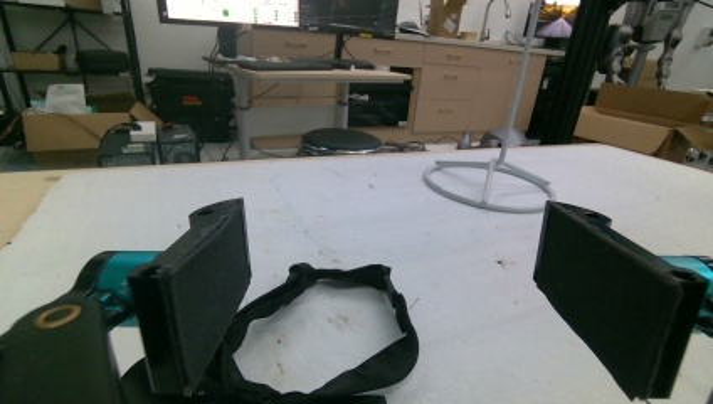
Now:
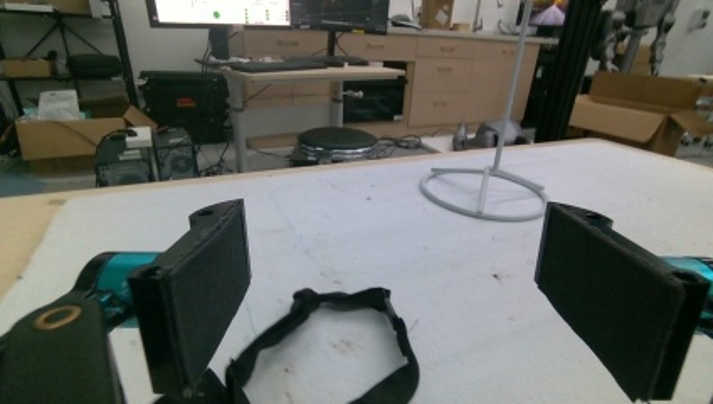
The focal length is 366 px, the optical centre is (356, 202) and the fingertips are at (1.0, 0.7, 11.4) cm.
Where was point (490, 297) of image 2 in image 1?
[493, 281]
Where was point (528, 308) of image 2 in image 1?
[533, 294]
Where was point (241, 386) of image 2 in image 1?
[231, 352]
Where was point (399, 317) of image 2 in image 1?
[399, 293]
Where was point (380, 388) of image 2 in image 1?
[377, 359]
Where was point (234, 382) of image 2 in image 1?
[223, 349]
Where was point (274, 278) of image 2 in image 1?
[271, 255]
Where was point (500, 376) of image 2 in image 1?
[503, 356]
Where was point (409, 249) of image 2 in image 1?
[411, 234]
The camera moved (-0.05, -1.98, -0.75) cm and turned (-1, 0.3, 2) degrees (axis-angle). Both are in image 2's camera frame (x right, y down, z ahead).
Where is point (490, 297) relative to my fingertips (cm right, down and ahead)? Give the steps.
In image 1: (493, 281)
Lens distortion: small
With the camera's turn undone = (493, 281) rotated by (1, -0.3, -2) degrees = (493, 269)
Parallax in y = 269 - 297 = -28 px
Pixels from centre = 269 - 202 = 67 px
Depth = (focal length × move down - pixels from centre × move ahead) / parallax = (366 × (-1.98) - 67 × (-0.75)) / (-28) = (-724.68 - (-50.25)) / (-28) = -674.43 / (-28) = 24.1 cm
Right of the camera = (x - centre x) × depth / focal length = (490 - 356) × 24.1 / 366 = 8.8 cm
Down from the camera = (y - centre y) × depth / focal length = (297 - 202) × 24.1 / 366 = 6.3 cm
From the fingertips = (right, down, depth) - fingertips = (8.8, 6.3, 24.1) - (1.0, 0.7, 11.4) = (7.8, 5.6, 12.7) cm
Between the fingers? no
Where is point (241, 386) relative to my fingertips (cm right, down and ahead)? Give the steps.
In image 1: (231, 352)
Lens distortion: small
With the camera's turn undone = (231, 352) rotated by (1, -0.3, -2) degrees = (235, 349)
Parallax in y = 349 - 386 = -37 px
Pixels from centre = 349 - 202 = 147 px
Depth = (focal length × move down - pixels from centre × move ahead) / parallax = (366 × (-1.98) - 147 × (-0.75)) / (-37) = (-724.68 - (-110.25)) / (-37) = -614.43 / (-37) = 16.6 cm
Right of the camera = (x - centre x) × depth / focal length = (241 - 356) × 16.6 / 366 = -5.2 cm
Down from the camera = (y - centre y) × depth / focal length = (386 - 202) × 16.6 / 366 = 8.3 cm
From the fingertips = (right, down, depth) - fingertips = (-5.2, 8.3, 16.6) - (1.0, 0.7, 11.4) = (-6.2, 7.6, 5.2) cm
Between the fingers? no
